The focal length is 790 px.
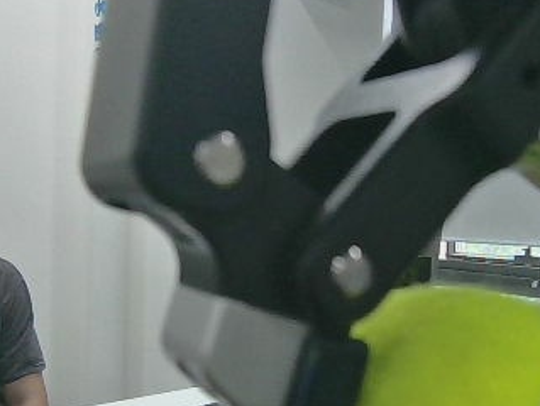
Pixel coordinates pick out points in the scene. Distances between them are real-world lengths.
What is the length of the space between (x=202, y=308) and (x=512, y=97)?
0.154ft

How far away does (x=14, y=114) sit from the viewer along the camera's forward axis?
2685mm

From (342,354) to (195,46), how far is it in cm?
4.0

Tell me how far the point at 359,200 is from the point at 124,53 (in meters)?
0.032

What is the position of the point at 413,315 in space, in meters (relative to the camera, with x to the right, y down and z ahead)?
(0.020, 0.015, 0.105)

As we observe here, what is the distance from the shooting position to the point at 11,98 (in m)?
2.675

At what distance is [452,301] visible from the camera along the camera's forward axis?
10.6 cm

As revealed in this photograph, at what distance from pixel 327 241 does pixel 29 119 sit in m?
2.767

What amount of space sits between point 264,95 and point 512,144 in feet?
0.109

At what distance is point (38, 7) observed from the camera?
107.80 inches

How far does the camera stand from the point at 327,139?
110 millimetres

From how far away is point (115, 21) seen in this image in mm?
91

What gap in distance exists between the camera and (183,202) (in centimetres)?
8.7

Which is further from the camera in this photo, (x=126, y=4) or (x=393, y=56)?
(x=393, y=56)

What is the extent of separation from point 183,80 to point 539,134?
1.92 inches

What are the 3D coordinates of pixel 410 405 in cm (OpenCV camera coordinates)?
(1.8, 2.5, 9.6)

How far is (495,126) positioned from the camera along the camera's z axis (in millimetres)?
99

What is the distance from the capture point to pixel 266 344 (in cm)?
9.3

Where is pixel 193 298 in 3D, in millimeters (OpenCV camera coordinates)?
(-9, 12, 95)

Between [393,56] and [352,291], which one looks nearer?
[352,291]

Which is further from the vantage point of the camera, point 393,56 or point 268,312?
point 393,56
